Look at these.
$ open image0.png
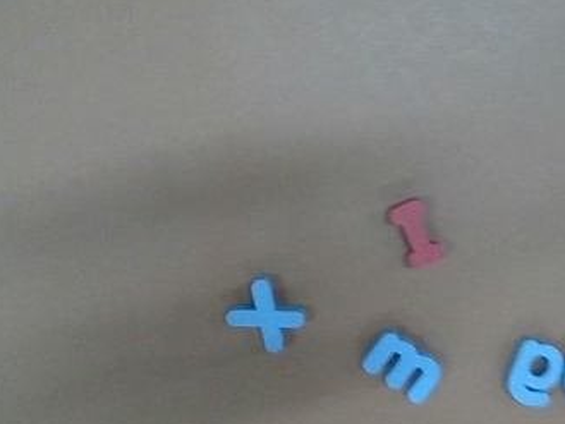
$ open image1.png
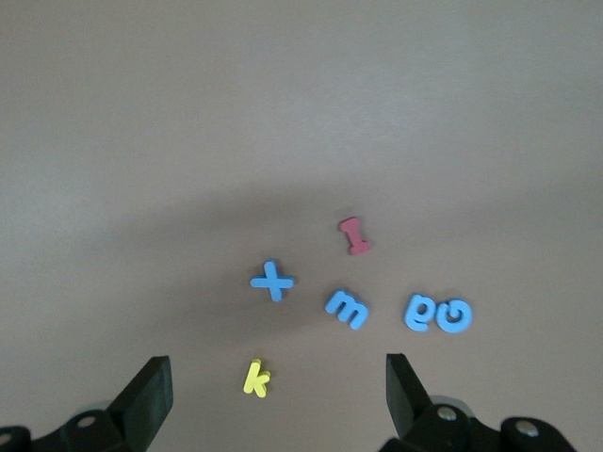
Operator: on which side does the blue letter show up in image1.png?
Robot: right
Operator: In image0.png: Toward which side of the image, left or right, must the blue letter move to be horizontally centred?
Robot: left
